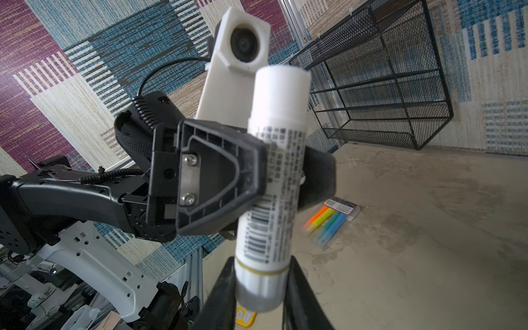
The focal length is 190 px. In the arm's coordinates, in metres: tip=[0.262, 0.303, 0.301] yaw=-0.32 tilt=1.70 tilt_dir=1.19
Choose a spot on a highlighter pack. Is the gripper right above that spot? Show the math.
Highlighter pack: at (331, 225)
Where the gripper would land: (259, 268)
Error right in the image ≈ 0.059 m
Error up in the image ≈ 0.314 m
Image right, in the arm's axes = (cos(yaw), sin(yaw)) = (cos(-0.32), sin(-0.32)) = (0.949, -0.315)
Image up, in the arm's axes = (-sin(yaw), cos(yaw)) = (0.315, 0.949)
Move = error right * image right + error up * image up = 0.059 * (0.949, -0.315) + 0.314 * (0.315, 0.949) = (0.155, 0.279) m
New position = tip + move = (0.262, 0.303) + (0.155, 0.279) = (0.417, 0.582) m
Length of the move = sqrt(0.155^2 + 0.279^2) = 0.319 m
Lined up (within 0.02 m)? 0.319 >= 0.02, so no
